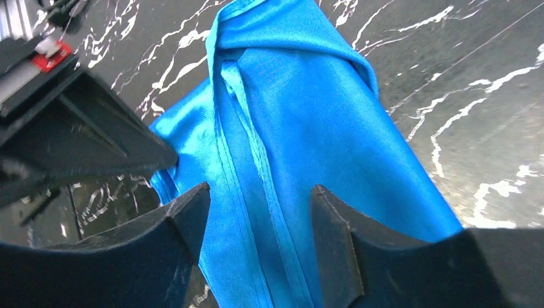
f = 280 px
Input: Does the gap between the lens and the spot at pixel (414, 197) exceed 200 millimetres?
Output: no
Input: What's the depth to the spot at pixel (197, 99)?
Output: The spot at pixel (197, 99) sits about 19.4 centimetres away.
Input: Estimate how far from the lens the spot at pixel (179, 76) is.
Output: Approximately 23.4 centimetres.
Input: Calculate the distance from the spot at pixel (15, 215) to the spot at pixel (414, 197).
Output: They're about 39.8 centimetres apart.
